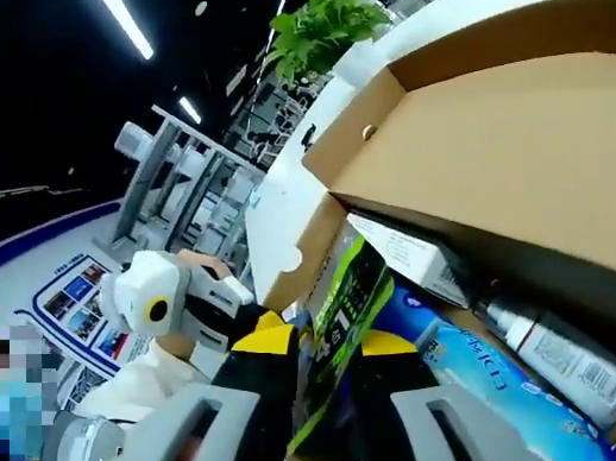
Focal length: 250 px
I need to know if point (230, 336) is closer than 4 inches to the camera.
No
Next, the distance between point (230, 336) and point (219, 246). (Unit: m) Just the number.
2.347
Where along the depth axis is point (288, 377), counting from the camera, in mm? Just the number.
72
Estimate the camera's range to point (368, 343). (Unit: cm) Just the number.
8.4
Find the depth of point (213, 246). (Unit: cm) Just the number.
238.9
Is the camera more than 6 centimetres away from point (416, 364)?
Yes
